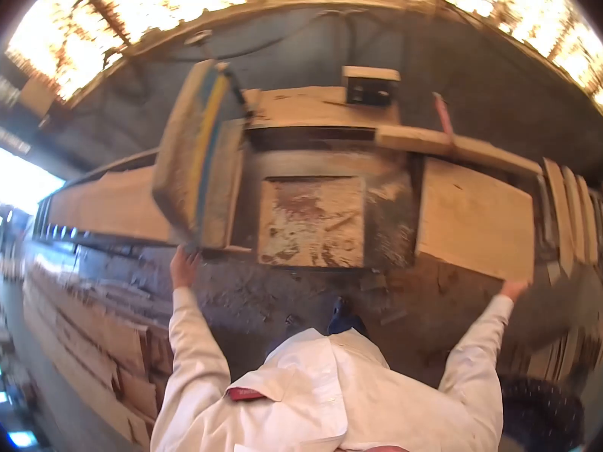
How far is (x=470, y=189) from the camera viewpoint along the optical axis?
22.67 inches

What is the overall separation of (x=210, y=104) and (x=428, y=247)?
0.710 meters

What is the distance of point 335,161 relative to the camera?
0.720m

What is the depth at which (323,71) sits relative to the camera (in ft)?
3.891

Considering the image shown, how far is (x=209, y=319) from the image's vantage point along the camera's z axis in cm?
151.4

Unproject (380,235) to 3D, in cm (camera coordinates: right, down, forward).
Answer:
(22.6, 2.6, 63.5)

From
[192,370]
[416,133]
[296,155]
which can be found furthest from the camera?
[296,155]

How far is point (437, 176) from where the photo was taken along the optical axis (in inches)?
23.94

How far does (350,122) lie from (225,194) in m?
0.502

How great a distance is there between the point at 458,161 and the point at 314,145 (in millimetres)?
494

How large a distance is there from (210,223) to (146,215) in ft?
1.645

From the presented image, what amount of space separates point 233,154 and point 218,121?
4.98 inches

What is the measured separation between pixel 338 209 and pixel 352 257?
147 mm

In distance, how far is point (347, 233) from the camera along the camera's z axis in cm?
66.6

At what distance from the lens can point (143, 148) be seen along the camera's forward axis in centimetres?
107.8

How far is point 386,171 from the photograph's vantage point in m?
0.677

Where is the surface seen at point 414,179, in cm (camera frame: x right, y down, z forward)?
(36.0, -15.3, 66.2)

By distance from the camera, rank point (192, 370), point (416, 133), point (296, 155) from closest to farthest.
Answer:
1. point (192, 370)
2. point (416, 133)
3. point (296, 155)

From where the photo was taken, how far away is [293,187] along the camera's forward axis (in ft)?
2.345

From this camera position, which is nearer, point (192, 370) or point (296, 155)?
point (192, 370)

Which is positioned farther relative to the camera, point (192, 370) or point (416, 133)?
point (416, 133)

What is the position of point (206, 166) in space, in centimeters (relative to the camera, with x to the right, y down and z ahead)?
(-24.3, -15.4, 54.5)
